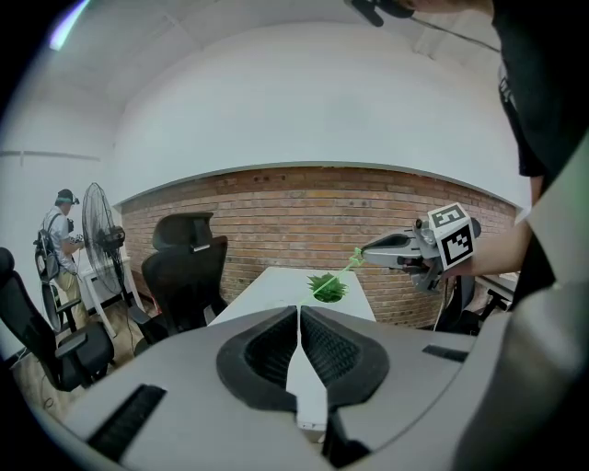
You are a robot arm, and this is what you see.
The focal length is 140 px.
I'd like the distance from the camera to the spot at pixel [202, 278]. A rough figure will do. Don't use digits.
Answer: Sixty-eight centimetres.
For this image, determine the depth of the spot at pixel [373, 281]. A rough figure will do. Don't use digits.
Answer: Ninety-three centimetres.
Say the depth of the spot at pixel [357, 244]. A rough figure will do. Don't use digits.
Answer: Ninety-one centimetres.
Between the spot at pixel [273, 178] and the spot at pixel [230, 292], what's closest to the camera?
Answer: The spot at pixel [273, 178].
How far into the scene is the spot at pixel [286, 257], counting from the camera? A rough figure will do. Don't use digits.
Answer: Ninety-nine centimetres.
Give the depth of the spot at pixel [179, 180] relative to the camera. A rough figure will do. Don't use digits.
Answer: Eighty-nine centimetres.
Distance of the spot at pixel [230, 292] relative to the spot at pixel [286, 257]? A rough figure will do. Don't use digits.
Answer: Sixty-two centimetres.
